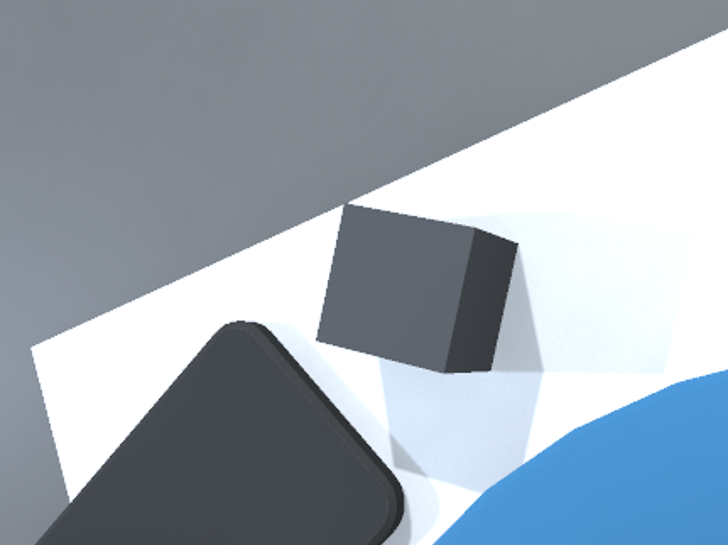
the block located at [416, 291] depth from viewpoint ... 20 cm
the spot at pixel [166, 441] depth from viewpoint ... 25 cm
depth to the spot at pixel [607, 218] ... 22 cm
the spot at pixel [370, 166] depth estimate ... 25 cm
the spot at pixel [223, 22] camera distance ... 27 cm
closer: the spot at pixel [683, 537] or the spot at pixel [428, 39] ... the spot at pixel [683, 537]
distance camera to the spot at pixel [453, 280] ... 20 cm
